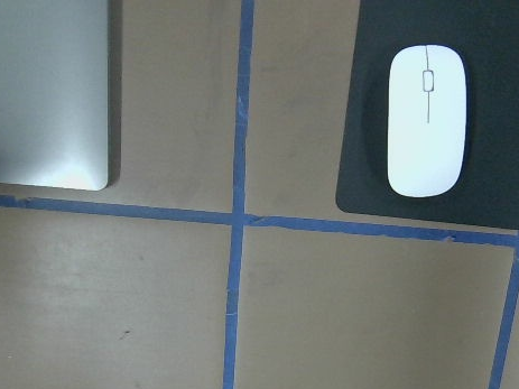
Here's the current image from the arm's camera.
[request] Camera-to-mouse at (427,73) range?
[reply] 0.383 m.
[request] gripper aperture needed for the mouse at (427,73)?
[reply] 0.058 m.
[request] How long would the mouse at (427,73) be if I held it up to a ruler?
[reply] 0.112 m.
